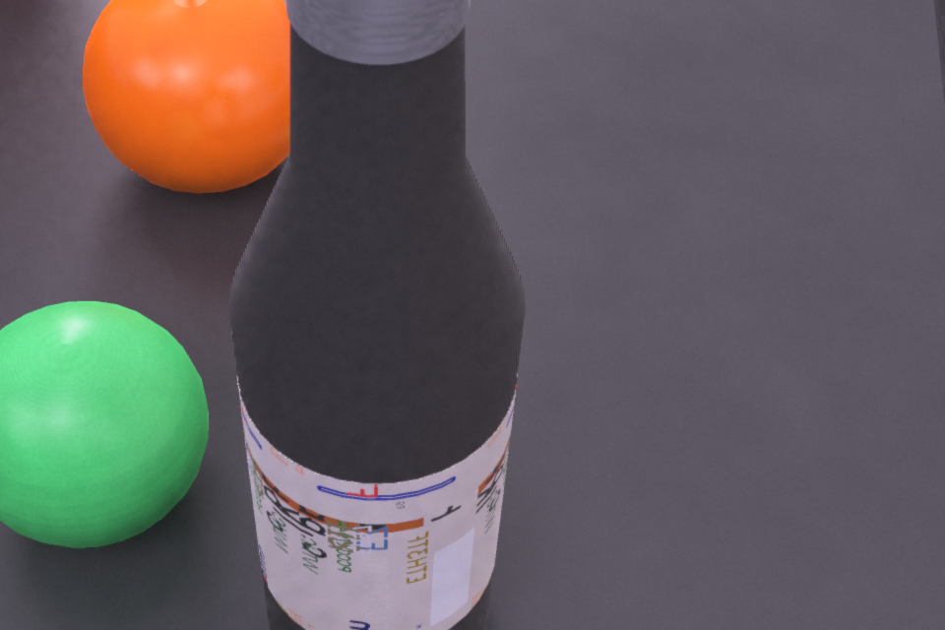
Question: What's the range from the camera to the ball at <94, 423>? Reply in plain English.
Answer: Somewhere near 37.3 centimeters.

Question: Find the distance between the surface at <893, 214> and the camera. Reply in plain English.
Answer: I'd estimate 51.4 centimeters.

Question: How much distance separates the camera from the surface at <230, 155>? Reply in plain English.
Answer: The depth is 46.7 centimeters.

